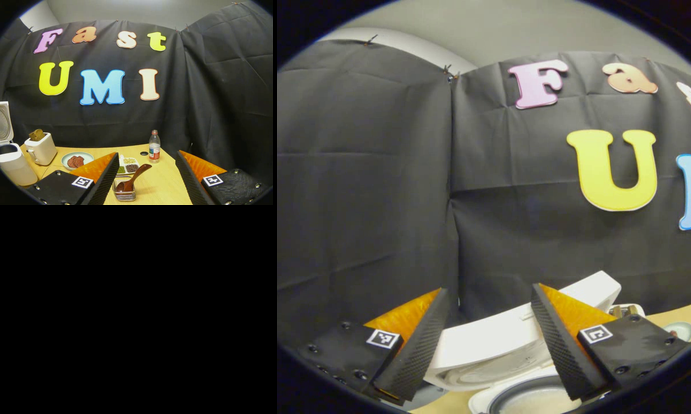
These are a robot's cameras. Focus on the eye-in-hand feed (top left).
Taking pixel x=70, y=35 as the reference, pixel x=130, y=24 is farther away by 19.2 cm.
From the camera's viewpoint, the farther of pixel x=191, y=87 and pixel x=161, y=180 is pixel x=191, y=87.
The range from the camera to pixel x=124, y=112 is 87.8 cm.
The depth at pixel x=181, y=69 is 96.8 cm.
